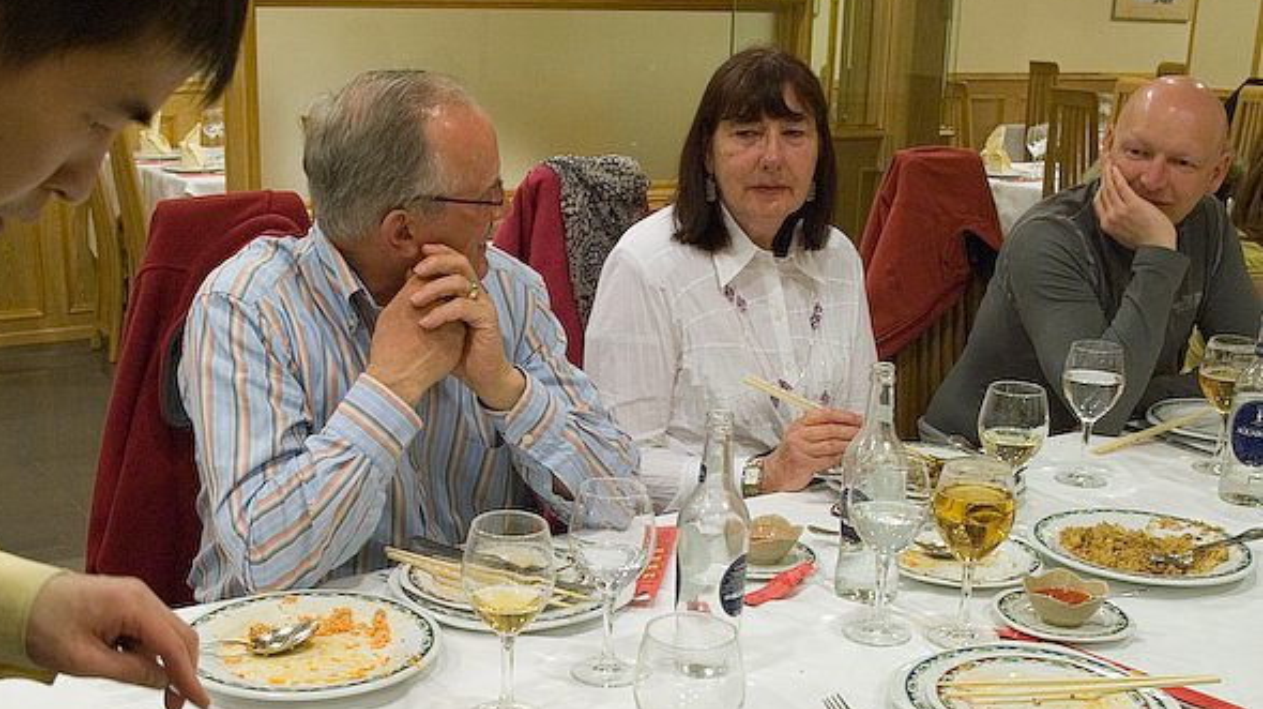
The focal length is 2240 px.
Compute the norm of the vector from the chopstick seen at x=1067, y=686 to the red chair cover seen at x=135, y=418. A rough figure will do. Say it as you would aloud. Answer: One hundred twelve centimetres.
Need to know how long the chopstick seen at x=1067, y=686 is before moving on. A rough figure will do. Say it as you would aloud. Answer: Twenty-three centimetres.
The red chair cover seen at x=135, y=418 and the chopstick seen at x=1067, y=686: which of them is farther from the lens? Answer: The red chair cover.
